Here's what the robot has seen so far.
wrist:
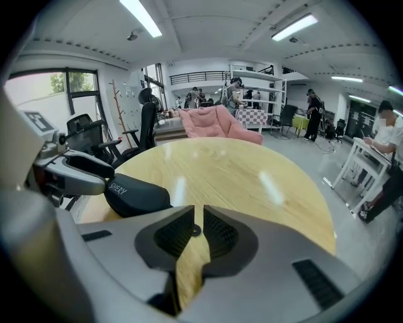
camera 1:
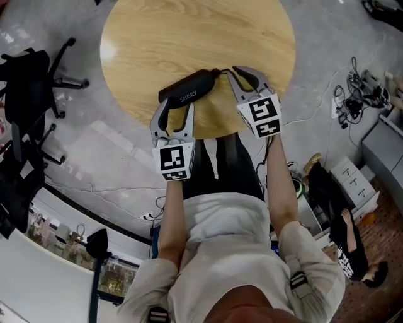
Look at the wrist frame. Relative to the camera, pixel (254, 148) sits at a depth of 319 millimeters.
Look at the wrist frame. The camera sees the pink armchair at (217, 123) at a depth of 1123 millimeters.
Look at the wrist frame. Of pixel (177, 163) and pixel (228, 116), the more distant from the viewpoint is pixel (228, 116).
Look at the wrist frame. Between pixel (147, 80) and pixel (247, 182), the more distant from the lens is pixel (147, 80).
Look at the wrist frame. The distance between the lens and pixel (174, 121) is 4463 millimeters.
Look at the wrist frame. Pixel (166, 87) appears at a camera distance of 4604 millimeters.
